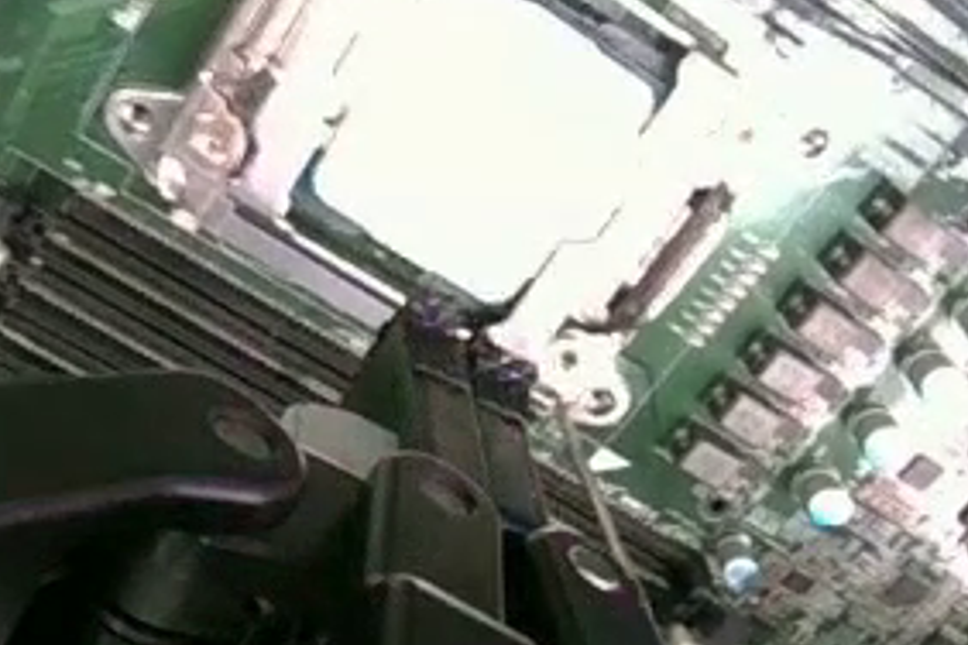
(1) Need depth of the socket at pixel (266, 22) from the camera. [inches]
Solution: Approx. 8.1in
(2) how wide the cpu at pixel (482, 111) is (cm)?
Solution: Approx. 4.3cm
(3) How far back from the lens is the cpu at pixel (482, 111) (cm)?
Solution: Approx. 20.8cm
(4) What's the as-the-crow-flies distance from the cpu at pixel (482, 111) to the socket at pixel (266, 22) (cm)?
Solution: Approx. 3.5cm
